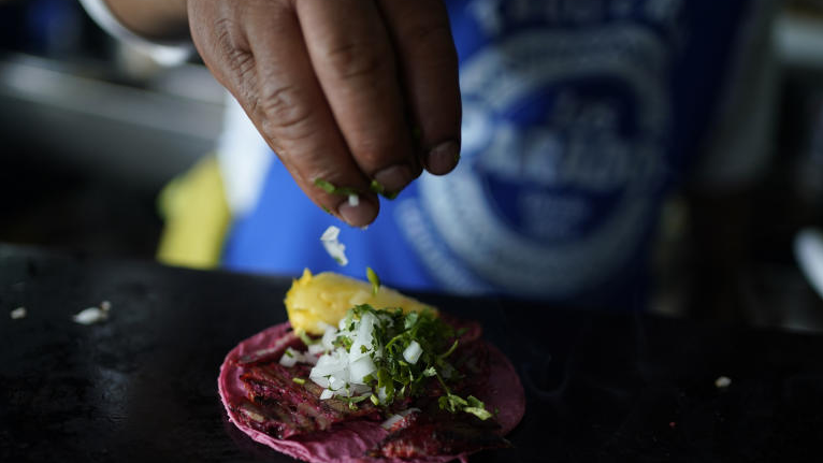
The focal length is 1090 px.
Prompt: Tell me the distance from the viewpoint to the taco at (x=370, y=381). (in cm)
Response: Approx. 44.0 cm

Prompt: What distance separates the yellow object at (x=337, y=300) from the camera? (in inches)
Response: Approx. 18.5 in

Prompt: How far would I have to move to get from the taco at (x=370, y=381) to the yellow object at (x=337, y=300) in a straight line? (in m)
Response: Approx. 0.047 m

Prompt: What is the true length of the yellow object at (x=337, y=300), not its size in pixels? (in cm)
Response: Approx. 6.6 cm

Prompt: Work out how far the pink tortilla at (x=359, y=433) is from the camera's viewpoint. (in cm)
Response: Approx. 43.2 cm

